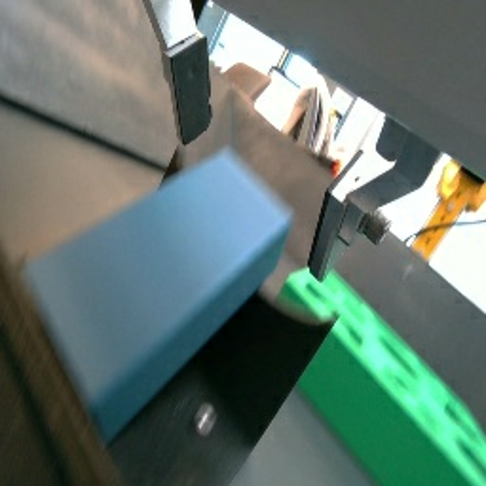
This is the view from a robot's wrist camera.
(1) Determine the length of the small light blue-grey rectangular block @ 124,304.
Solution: It's about 10.3 cm long.
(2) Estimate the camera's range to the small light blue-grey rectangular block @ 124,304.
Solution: I'd say 10.0 cm.
